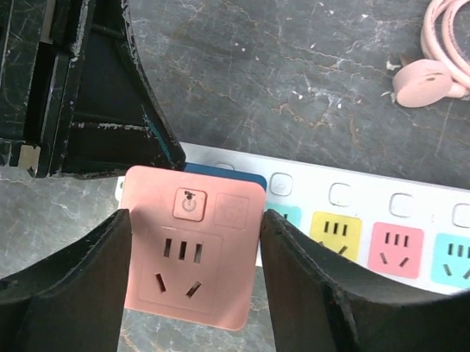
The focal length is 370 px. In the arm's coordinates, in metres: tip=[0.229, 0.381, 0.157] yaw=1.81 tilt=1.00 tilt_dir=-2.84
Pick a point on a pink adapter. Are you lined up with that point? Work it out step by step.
Pink adapter: pixel (195, 211)
Spot straight below the gripper: (196, 216)
Gap right in the picture ~ 0.000 m
Gap up in the picture ~ 0.002 m
Picture right, in the arm's axes = (cos(yaw), sin(yaw)) = (cos(1.81), sin(1.81)) = (-0.237, 0.972)
Picture up, in the arm's axes = (-sin(yaw), cos(yaw)) = (-0.972, -0.237)
Move = gap right * picture right + gap up * picture up = 0.000 * (-0.237, 0.972) + 0.002 * (-0.972, -0.237) = (-0.002, 0.000) m
Goal = tip + move = (0.229, 0.381) + (-0.002, 0.000) = (0.227, 0.381) m
Distance to move = sqrt((-0.002)**2 + 0.000**2) = 0.002 m
Lined up (within 0.02 m)? 0.002 < 0.02, so yes
